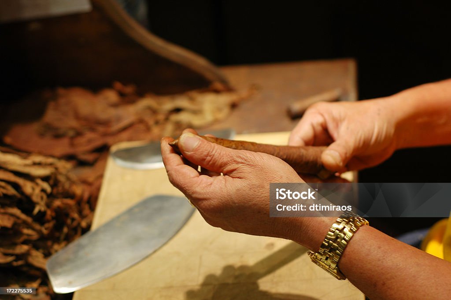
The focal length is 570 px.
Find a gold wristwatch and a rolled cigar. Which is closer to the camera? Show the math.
Gold wristwatch: at (337, 243), depth ≈ 48.7 cm
Rolled cigar: at (284, 153), depth ≈ 57.7 cm
Comparison: 48.7 < 57.7
Closer: gold wristwatch
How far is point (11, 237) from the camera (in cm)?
58.7
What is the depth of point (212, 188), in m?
0.50
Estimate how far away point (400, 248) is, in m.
0.48
